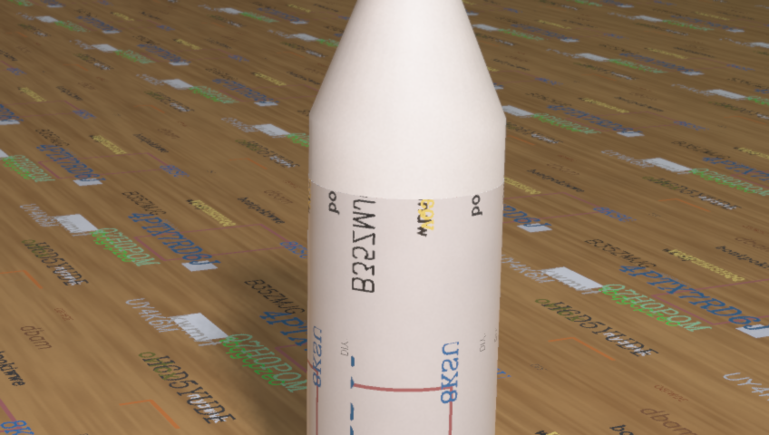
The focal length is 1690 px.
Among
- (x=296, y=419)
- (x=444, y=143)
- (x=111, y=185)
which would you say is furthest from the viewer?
(x=111, y=185)

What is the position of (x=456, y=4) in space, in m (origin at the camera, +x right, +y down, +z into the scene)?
(0.019, -0.055, 0.440)

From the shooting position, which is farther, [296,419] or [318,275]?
[296,419]

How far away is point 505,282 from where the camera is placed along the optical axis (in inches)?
27.82

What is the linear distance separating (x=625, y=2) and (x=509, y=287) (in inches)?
37.87

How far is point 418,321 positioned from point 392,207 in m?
0.03

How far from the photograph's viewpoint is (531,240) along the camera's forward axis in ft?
2.53

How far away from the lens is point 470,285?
445mm

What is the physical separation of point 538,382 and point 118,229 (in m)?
0.26

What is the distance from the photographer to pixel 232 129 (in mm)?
1003

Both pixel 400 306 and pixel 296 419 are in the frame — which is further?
pixel 296 419

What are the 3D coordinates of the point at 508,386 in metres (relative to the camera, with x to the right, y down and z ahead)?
(0.043, 0.059, 0.585)

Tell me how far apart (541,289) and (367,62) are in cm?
28.1

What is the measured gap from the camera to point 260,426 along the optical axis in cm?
54.5

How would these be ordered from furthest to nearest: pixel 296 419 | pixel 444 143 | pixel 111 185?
pixel 111 185, pixel 296 419, pixel 444 143

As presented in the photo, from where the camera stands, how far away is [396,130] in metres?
0.43

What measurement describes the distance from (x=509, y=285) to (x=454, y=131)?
27.9 cm

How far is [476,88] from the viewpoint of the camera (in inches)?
17.25

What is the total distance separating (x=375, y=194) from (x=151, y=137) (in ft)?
1.84

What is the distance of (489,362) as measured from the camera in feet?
1.50

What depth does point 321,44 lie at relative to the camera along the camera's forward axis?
132.5 cm

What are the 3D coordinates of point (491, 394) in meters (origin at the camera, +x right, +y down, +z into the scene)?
(0.029, 0.049, 0.463)
